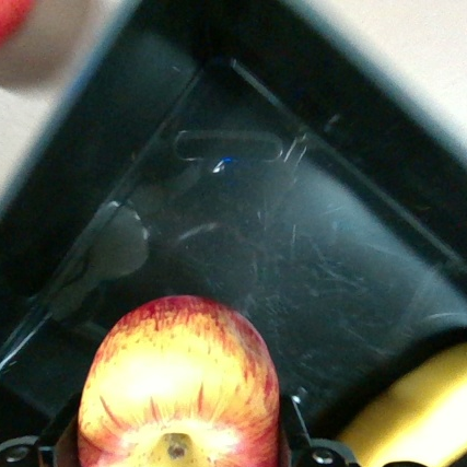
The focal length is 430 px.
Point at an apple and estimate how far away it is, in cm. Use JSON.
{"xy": [178, 412], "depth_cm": 12.0}
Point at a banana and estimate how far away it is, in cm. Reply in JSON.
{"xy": [451, 401], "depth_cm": 20.0}
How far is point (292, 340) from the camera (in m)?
0.234
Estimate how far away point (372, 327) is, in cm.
22.9
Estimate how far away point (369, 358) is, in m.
0.234
